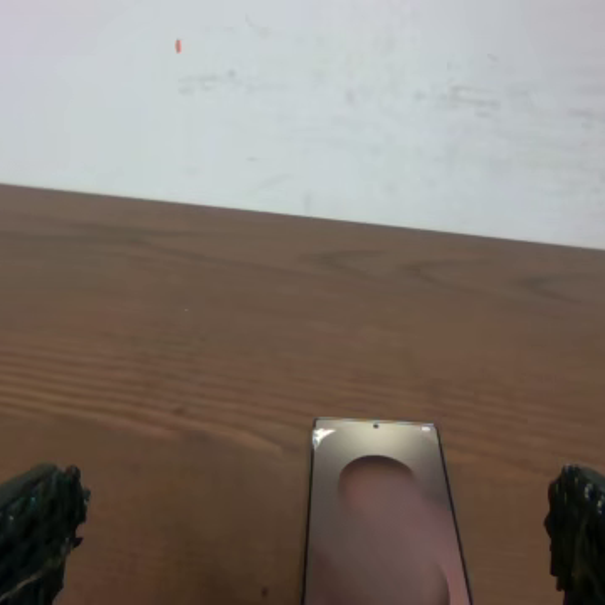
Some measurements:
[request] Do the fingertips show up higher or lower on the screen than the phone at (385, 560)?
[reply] higher
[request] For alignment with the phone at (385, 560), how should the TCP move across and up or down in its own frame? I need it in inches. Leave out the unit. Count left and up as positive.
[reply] (-1.3, -6.2)
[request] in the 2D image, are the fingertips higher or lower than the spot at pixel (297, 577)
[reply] higher
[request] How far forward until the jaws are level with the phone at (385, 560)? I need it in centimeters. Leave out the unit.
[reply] 11.2
